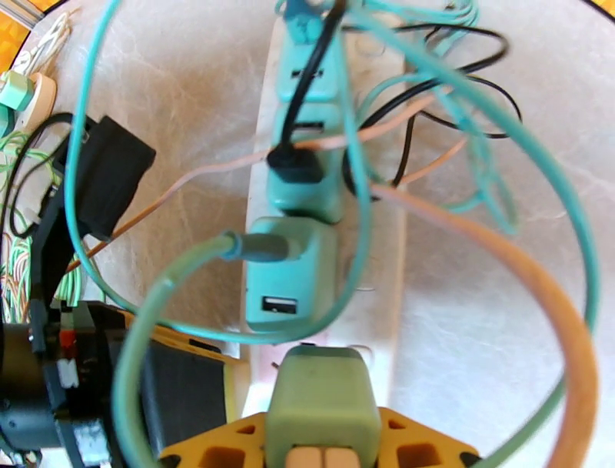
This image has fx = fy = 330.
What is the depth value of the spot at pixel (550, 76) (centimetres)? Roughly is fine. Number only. 16
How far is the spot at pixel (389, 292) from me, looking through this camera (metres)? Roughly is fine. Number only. 0.14
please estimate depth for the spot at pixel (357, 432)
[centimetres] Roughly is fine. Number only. 6
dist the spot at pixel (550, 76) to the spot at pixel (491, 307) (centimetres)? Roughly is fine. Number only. 18
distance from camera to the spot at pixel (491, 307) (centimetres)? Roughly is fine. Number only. 17
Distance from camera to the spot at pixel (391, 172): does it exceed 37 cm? No
